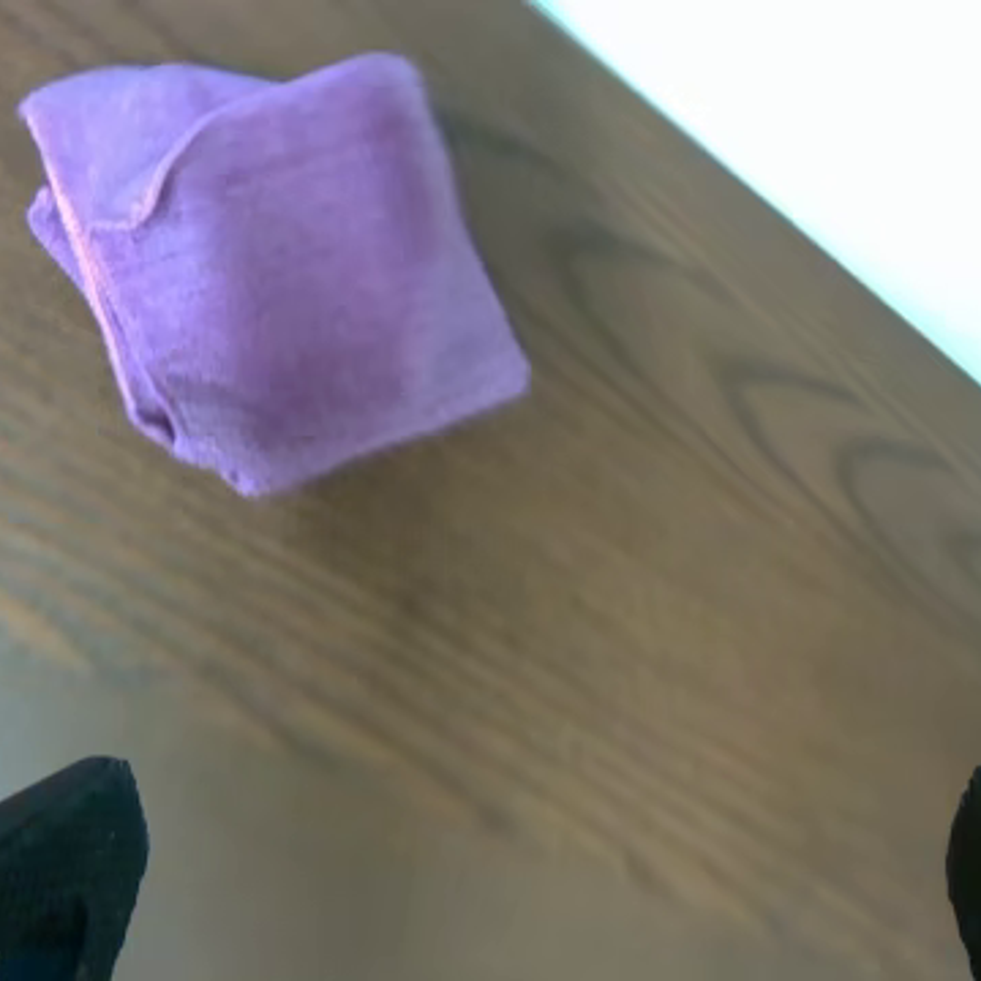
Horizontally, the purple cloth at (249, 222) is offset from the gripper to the left.
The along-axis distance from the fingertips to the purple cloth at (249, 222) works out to 24 centimetres.
